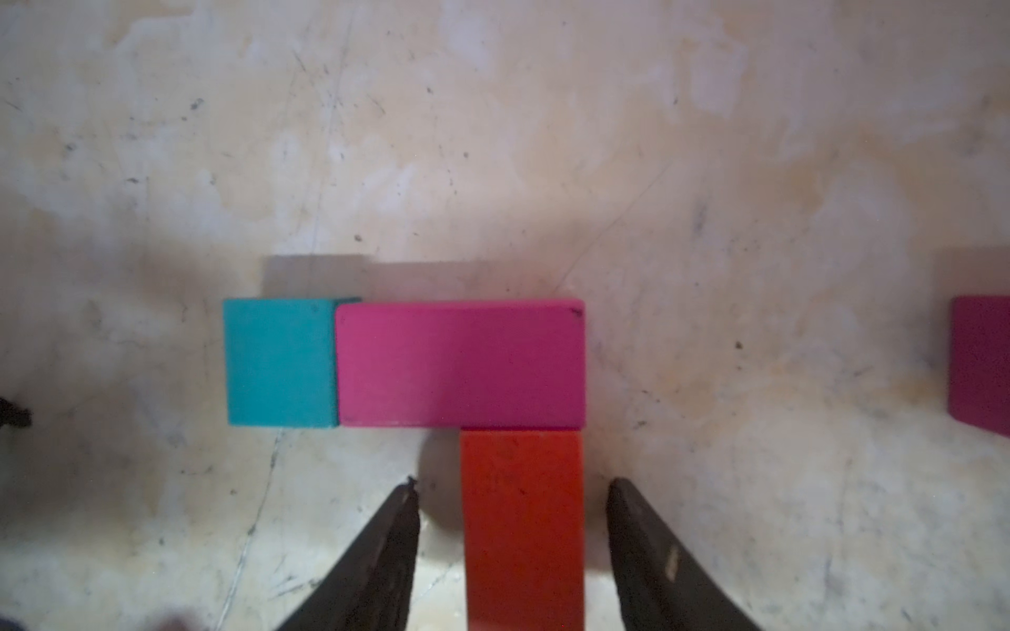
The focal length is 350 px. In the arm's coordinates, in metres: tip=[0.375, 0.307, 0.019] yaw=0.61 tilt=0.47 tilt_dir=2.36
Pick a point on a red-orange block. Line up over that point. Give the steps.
Red-orange block: pixel (522, 519)
Where the gripper would land: (508, 513)
Error right in the image ≈ 0.004 m
Error up in the image ≈ 0.004 m
Image right, in the arm's axes = (cos(yaw), sin(yaw)) = (cos(0.61), sin(0.61)) = (0.820, 0.573)
Image up, in the arm's axes = (-sin(yaw), cos(yaw)) = (-0.573, 0.820)
Move = error right · image right + error up · image up = 0.004 · (0.820, 0.573) + 0.004 · (-0.573, 0.820) = (0.001, 0.006) m
Goal = tip + move = (0.375, 0.307) + (0.001, 0.006) = (0.376, 0.313) m
Distance to move = √(0.001² + 0.006²) = 0.006 m
Lined up before the move (within 0.02 m)? 0.006 < 0.02, so yes
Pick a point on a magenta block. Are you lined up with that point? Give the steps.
Magenta block: pixel (461, 364)
Where the gripper would land: (508, 513)
Error right in the image ≈ -0.011 m
Error up in the image ≈ 0.039 m
Image right, in the arm's axes = (cos(yaw), sin(yaw)) = (cos(0.61), sin(0.61)) = (0.820, 0.573)
Image up, in the arm's axes = (-sin(yaw), cos(yaw)) = (-0.573, 0.820)
Move = error right · image right + error up · image up = -0.011 · (0.820, 0.573) + 0.039 · (-0.573, 0.820) = (-0.031, 0.026) m
Goal = tip + move = (0.375, 0.307) + (-0.031, 0.026) = (0.344, 0.333) m
Distance to move = √((-0.031)² + 0.026²) = 0.040 m
Lined up (within 0.02 m)? 0.040 ≥ 0.02, so no
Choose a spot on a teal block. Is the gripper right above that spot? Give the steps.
Teal block: pixel (280, 361)
Where the gripper would land: (508, 513)
Error right in the image ≈ -0.056 m
Error up in the image ≈ 0.039 m
Image right, in the arm's axes = (cos(yaw), sin(yaw)) = (cos(0.61), sin(0.61)) = (0.820, 0.573)
Image up, in the arm's axes = (-sin(yaw), cos(yaw)) = (-0.573, 0.820)
Move = error right · image right + error up · image up = -0.056 · (0.820, 0.573) + 0.039 · (-0.573, 0.820) = (-0.068, 0.000) m
Goal = tip + move = (0.375, 0.307) + (-0.068, 0.000) = (0.307, 0.307) m
Distance to move = √((-0.068)² + 0.000²) = 0.068 m
Lined up (within 0.02 m)? 0.068 ≥ 0.02, so no
